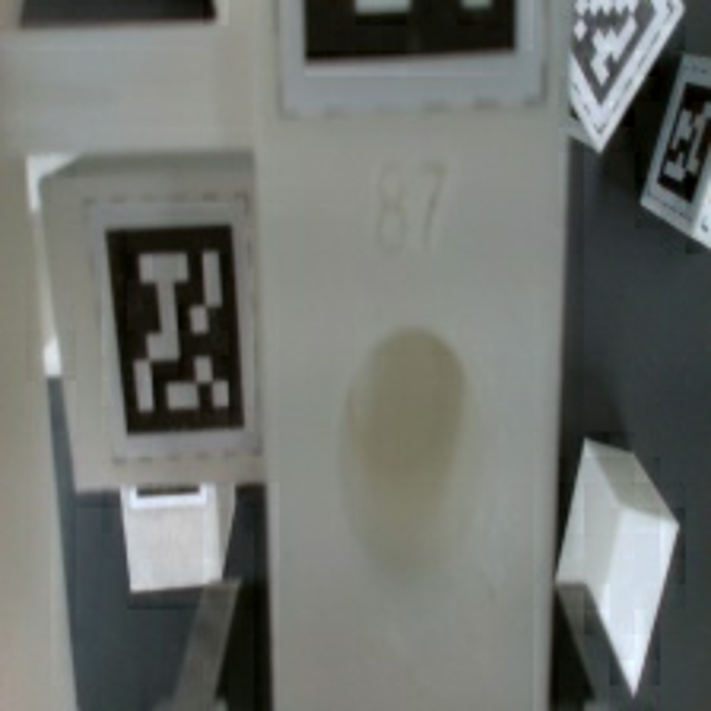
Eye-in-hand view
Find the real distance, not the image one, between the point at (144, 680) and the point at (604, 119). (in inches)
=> 8.4 inches.
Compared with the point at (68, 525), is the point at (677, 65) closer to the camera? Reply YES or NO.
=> YES.
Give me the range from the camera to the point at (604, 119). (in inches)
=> 5.7 inches.
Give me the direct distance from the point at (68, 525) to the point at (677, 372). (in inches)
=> 9.5 inches.
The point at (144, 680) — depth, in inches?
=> 8.6 inches.
